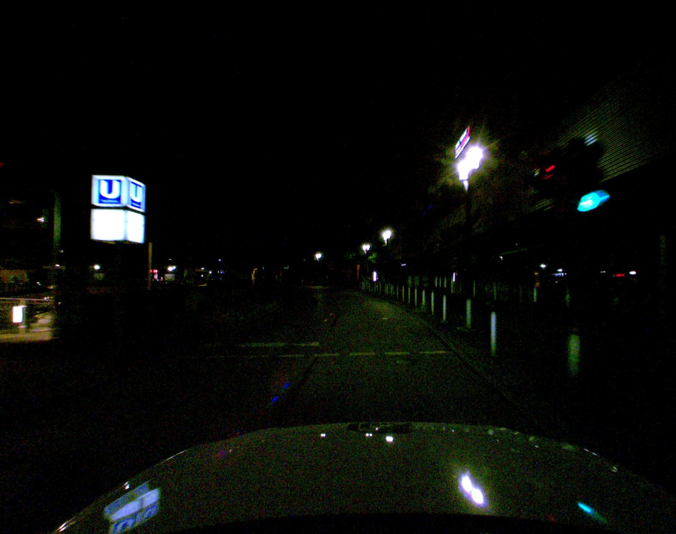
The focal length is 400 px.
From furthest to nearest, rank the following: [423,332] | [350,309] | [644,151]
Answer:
[350,309] → [423,332] → [644,151]

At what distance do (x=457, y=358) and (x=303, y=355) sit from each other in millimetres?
2942

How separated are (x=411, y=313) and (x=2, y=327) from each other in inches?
533

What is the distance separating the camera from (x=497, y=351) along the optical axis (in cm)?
732

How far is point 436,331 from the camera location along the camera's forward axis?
33.0ft

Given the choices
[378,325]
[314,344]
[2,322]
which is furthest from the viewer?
[2,322]

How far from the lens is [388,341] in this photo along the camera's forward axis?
9.28m

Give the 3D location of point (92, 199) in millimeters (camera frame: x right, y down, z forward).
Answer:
(-5391, -1482, 9555)

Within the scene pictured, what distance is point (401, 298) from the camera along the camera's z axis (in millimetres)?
23689

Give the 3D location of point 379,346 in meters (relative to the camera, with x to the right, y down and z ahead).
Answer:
(0.97, 1.70, 8.59)

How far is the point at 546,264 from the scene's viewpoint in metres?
13.0

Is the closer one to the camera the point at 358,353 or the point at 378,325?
the point at 358,353

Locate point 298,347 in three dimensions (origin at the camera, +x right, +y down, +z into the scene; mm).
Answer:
(-803, 1762, 8961)

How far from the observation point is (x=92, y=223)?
9541 mm

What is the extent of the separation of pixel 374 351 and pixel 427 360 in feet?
4.35

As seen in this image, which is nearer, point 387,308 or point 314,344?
point 314,344

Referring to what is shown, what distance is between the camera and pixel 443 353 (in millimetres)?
7566

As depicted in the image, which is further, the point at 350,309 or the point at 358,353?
the point at 350,309

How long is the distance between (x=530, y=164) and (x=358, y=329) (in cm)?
746

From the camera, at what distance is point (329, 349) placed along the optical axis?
8462 millimetres

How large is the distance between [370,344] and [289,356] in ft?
6.51

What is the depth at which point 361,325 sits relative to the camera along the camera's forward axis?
12316mm

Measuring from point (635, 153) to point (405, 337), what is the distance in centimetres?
591
